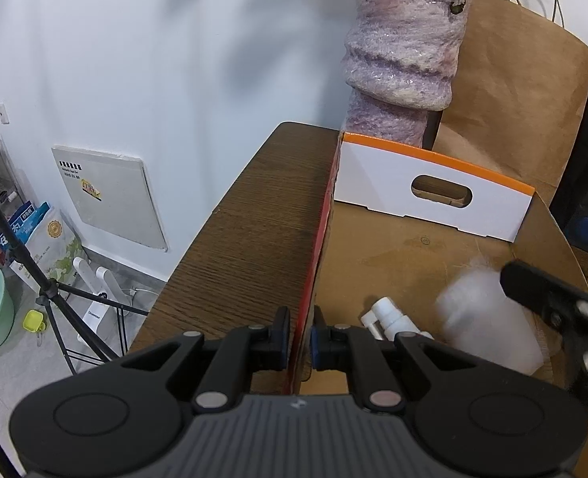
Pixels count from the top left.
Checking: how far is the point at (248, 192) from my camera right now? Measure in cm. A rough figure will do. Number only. 30
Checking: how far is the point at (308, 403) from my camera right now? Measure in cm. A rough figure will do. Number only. 6
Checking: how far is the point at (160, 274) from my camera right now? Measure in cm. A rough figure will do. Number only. 96
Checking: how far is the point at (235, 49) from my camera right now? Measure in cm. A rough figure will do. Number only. 39
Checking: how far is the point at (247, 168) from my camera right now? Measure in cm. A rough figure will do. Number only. 33
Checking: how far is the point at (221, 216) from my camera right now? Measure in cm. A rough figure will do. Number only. 27
